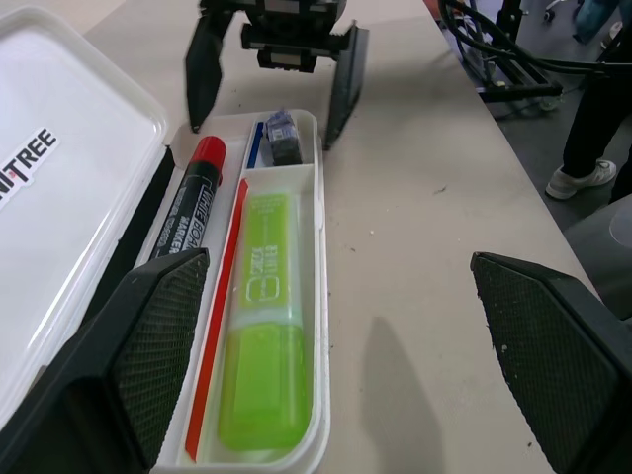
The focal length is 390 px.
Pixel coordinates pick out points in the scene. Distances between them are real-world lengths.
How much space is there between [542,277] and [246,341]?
9.3cm

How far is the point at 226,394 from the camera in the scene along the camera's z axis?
0.404ft

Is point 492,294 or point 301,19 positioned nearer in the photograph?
point 492,294

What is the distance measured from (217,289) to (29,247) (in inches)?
3.07

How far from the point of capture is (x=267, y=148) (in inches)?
8.89

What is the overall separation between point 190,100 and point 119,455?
204 millimetres

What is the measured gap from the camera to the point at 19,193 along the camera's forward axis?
0.159 metres

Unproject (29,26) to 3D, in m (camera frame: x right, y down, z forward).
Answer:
(-0.147, -0.108, 0.199)

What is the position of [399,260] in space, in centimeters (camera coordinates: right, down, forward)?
(3.8, 1.1, 17.8)

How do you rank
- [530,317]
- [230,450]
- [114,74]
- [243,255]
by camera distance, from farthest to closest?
1. [114,74]
2. [243,255]
3. [230,450]
4. [530,317]

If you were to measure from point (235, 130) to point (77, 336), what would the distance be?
0.675ft

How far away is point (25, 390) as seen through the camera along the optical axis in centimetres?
13.7

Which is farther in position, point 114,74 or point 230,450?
point 114,74

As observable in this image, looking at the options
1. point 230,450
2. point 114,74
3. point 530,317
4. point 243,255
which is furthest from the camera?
point 114,74

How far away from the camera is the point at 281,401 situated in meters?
0.118

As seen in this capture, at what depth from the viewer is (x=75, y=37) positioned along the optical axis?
21.4 cm

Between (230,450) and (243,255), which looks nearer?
(230,450)

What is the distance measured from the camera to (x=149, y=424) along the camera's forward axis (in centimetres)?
6.7

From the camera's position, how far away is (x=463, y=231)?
188 millimetres

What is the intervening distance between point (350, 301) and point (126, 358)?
0.115 m

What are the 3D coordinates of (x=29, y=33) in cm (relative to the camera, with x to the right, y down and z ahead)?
(-14.7, -10.5, 19.8)

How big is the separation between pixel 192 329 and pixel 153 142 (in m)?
0.183

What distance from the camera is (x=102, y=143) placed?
207mm
